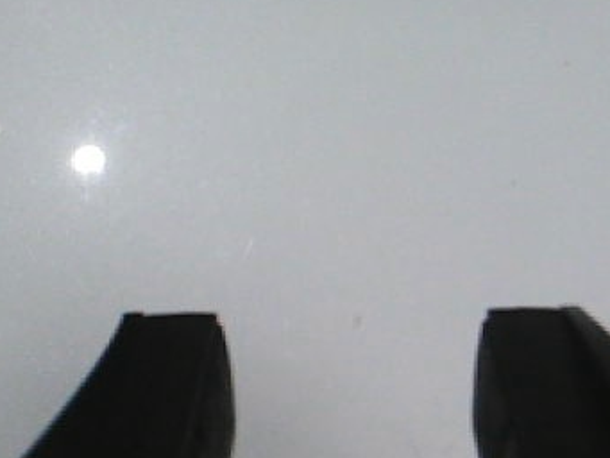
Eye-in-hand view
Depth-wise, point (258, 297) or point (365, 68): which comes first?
That would be point (258, 297).
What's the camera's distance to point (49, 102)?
The camera is 16.4 in from point (49, 102).
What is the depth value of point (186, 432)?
It's about 3.6 in away.
